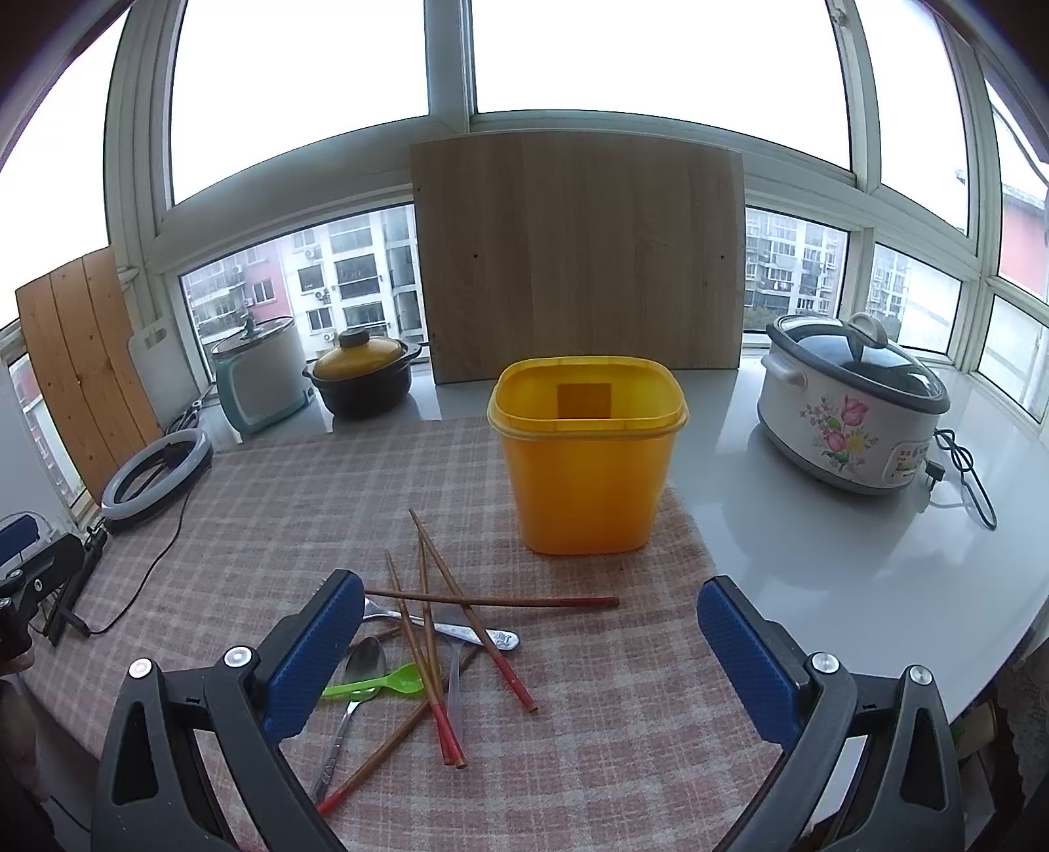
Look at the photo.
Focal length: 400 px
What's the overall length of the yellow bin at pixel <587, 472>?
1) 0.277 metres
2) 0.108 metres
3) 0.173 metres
3
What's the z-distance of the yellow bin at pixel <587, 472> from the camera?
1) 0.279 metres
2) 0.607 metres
1
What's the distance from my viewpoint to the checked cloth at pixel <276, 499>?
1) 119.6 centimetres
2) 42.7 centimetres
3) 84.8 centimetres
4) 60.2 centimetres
2
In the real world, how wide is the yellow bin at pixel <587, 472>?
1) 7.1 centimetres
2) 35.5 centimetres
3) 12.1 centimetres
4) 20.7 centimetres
3
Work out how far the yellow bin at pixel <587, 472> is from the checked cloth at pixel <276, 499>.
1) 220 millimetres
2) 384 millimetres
2
